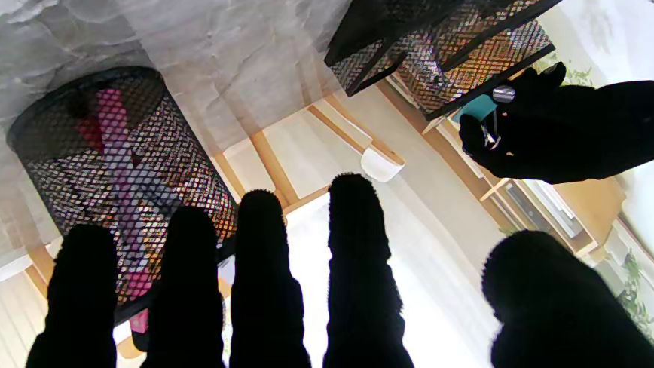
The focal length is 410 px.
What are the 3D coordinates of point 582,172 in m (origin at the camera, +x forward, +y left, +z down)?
(0.340, -0.194, -0.009)

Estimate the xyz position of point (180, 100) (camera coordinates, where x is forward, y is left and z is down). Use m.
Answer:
(0.255, 0.095, -0.054)

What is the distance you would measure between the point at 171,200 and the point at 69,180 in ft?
0.149

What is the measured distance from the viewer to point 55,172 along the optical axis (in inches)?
6.71

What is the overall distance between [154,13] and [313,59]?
0.208 metres

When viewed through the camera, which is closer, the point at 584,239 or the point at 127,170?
the point at 127,170

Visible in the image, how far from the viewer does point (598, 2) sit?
77.0cm

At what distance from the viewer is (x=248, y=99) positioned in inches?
13.63

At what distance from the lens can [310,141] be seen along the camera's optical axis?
52.2cm

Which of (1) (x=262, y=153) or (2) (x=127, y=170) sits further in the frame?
(1) (x=262, y=153)

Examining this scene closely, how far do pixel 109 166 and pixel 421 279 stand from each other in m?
0.387

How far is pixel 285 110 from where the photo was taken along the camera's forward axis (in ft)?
1.566

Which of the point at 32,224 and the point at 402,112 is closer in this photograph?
the point at 32,224

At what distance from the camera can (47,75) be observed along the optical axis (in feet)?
0.481

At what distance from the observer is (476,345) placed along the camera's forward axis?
0.472 meters

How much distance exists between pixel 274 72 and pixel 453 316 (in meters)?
0.333

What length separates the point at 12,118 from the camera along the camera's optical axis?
0.518ft

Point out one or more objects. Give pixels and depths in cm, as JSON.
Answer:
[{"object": "pink marker", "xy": [122, 161], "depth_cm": 17.7}]
